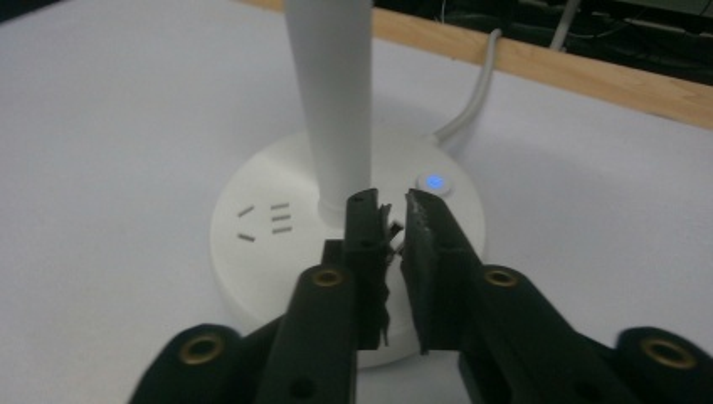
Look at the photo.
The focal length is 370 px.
Query: Tell me the distance from the camera to pixel (111, 303).
Result: 16.1cm.
Query: How far apart are pixel (41, 39) and pixel (693, 130) in real space, point to point?
Result: 51.8cm.
Query: i need the depth for pixel (128, 39)
Result: 32.6cm.
Query: Give the depth of pixel (61, 364) relative to the camera.
Result: 14.5cm.
Query: Relative to pixel (688, 217), how far back does pixel (41, 39) sit?
Result: 14.3cm.
